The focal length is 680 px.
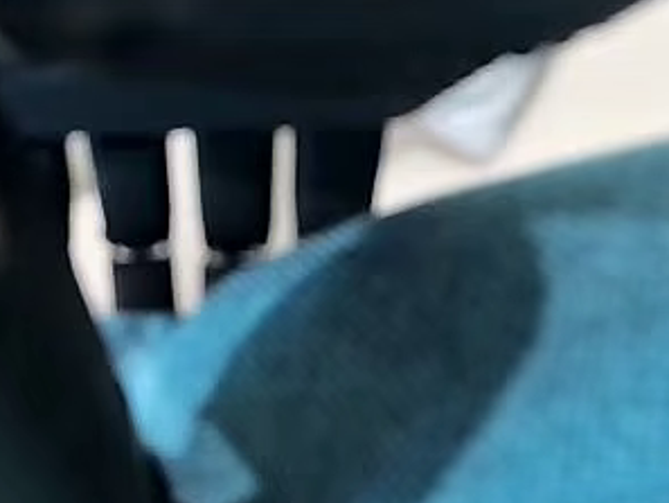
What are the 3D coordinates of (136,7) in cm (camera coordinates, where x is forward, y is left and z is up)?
(5.0, 1.5, 1.8)

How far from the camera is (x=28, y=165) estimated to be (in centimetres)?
6.5

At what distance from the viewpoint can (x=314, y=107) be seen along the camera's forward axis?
0.067 m

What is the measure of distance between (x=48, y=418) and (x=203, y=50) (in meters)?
0.041

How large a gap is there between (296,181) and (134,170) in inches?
1.25

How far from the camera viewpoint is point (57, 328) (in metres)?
0.068

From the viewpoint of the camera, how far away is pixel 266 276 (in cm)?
12.8

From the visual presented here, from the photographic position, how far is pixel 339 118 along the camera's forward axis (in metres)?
0.070

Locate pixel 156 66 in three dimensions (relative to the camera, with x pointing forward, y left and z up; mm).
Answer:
(56, 15, 16)

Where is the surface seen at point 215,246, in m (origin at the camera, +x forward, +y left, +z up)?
(0.140, 0.025, 0.001)

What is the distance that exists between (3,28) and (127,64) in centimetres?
1.0

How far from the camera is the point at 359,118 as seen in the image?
0.231 ft

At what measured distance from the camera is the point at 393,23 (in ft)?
0.183

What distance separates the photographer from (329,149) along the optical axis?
131 mm

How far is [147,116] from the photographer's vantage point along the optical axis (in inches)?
2.80
